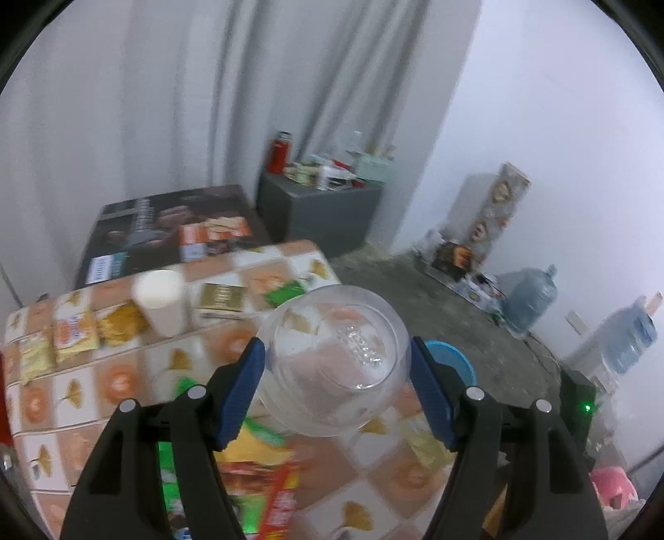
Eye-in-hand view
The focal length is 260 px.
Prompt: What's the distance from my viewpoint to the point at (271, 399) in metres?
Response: About 0.11 m.

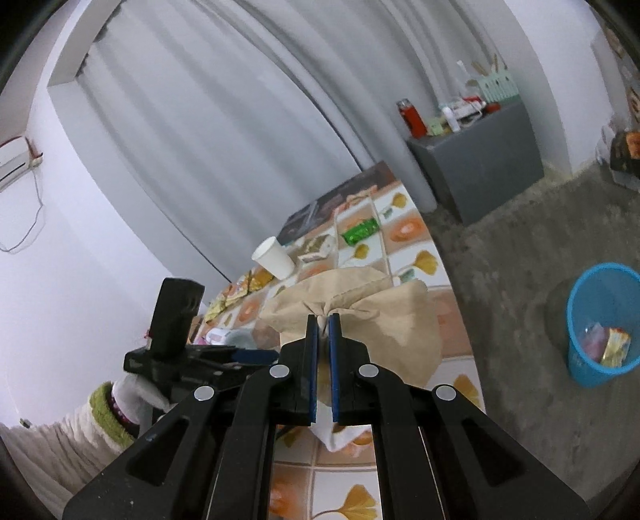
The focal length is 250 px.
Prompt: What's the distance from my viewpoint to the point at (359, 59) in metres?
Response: About 0.85 m.

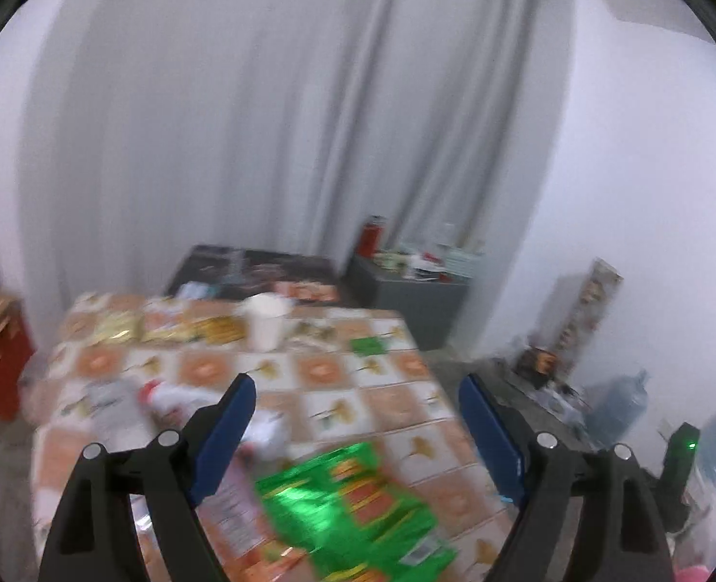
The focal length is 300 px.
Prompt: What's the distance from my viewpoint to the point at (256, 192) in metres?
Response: About 1.15 m.

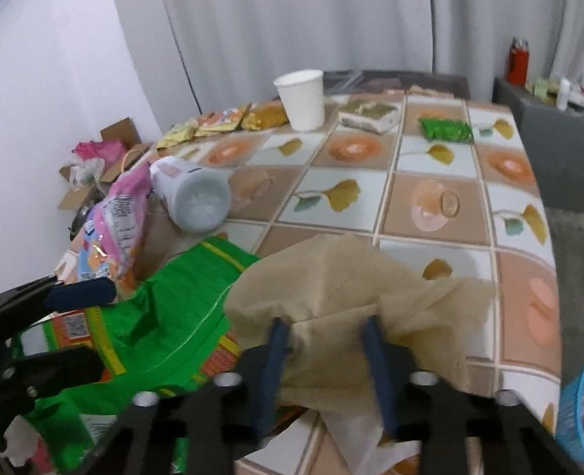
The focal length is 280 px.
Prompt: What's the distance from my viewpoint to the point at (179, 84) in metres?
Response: About 1.30 m.

